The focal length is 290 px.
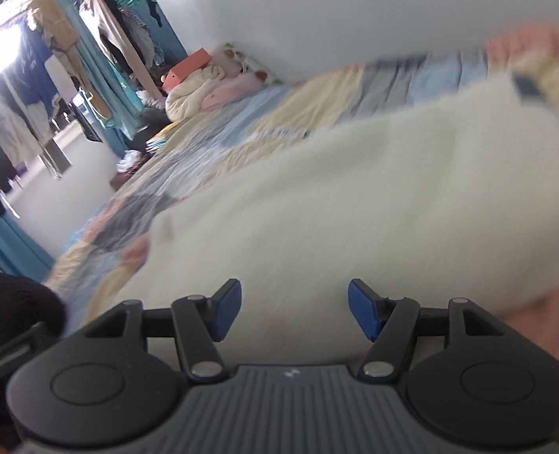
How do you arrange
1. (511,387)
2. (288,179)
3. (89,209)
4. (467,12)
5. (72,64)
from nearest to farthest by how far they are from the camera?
(511,387) < (288,179) < (467,12) < (72,64) < (89,209)

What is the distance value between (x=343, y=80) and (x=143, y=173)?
693 millimetres

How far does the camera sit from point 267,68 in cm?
190.0

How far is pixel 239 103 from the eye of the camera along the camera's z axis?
3.094 ft

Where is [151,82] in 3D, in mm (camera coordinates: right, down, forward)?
(-785, -857, 1498)

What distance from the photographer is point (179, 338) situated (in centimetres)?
7.1

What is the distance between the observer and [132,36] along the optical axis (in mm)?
1369

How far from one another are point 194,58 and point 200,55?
0.07 metres

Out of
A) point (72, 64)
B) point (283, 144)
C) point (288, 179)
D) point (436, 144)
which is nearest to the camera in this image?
point (436, 144)

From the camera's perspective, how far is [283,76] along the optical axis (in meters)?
1.89

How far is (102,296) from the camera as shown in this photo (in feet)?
1.38

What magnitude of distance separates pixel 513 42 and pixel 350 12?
1265mm

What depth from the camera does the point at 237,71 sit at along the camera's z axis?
1937 mm

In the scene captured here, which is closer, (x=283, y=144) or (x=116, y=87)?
(x=283, y=144)

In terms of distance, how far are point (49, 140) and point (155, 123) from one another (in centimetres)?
80.0

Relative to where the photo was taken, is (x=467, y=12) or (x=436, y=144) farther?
(x=467, y=12)

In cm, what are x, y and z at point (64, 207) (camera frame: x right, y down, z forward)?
(-185.2, -13.8, 202.1)

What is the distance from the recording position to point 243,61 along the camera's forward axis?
6.246ft

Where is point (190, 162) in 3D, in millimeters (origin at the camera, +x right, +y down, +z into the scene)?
(-235, -166, 735)

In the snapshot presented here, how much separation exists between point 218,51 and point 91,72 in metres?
1.04

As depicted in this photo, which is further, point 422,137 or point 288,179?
point 288,179

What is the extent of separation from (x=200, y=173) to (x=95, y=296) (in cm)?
35.8

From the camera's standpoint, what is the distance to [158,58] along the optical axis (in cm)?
169.4
